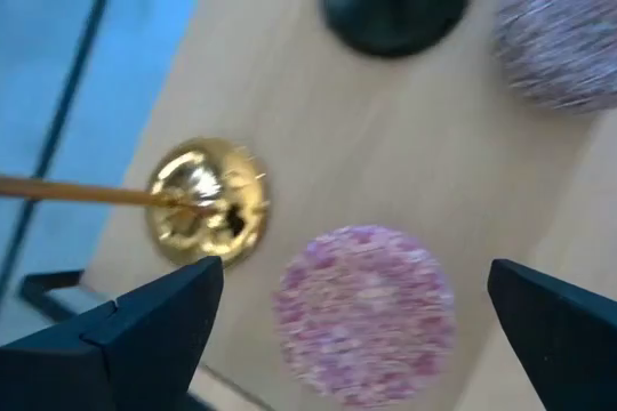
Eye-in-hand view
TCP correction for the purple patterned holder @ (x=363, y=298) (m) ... 0.004 to the right and 0.013 down
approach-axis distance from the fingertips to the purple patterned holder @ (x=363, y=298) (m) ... 0.007
